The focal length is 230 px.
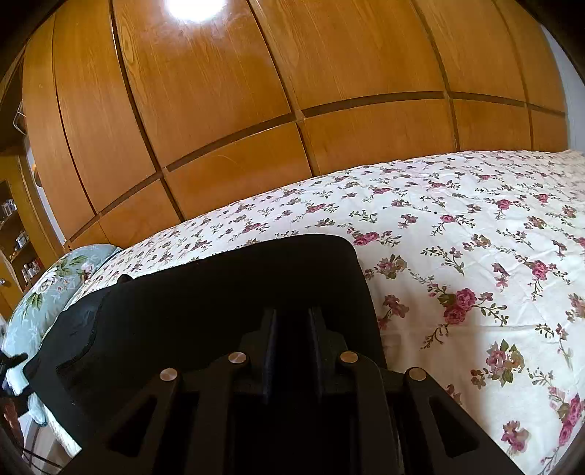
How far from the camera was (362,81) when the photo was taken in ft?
1.251

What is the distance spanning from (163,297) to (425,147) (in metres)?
0.612

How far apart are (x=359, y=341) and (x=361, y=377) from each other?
49 mm

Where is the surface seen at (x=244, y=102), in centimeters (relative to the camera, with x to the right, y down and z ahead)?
(-11.0, -35.6, 43.4)

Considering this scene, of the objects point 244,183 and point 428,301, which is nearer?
point 428,301

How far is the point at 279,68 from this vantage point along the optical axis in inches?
15.01

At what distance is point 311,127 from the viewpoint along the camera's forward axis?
46.1cm

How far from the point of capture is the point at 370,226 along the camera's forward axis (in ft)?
0.808

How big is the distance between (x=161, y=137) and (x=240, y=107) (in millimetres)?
240

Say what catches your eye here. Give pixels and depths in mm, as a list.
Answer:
- cream rose-print sheet (457,227): 188 mm

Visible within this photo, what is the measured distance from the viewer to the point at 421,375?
0.204 ft

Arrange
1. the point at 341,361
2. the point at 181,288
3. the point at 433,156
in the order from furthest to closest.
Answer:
the point at 433,156 → the point at 181,288 → the point at 341,361

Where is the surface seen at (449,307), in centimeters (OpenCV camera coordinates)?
(10.9, 3.7, 12.4)

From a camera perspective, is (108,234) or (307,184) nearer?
(307,184)

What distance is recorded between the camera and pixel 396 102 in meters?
0.398

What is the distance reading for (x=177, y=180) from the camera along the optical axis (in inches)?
21.78

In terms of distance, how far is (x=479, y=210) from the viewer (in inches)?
7.65

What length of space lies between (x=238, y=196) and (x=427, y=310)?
1.755ft
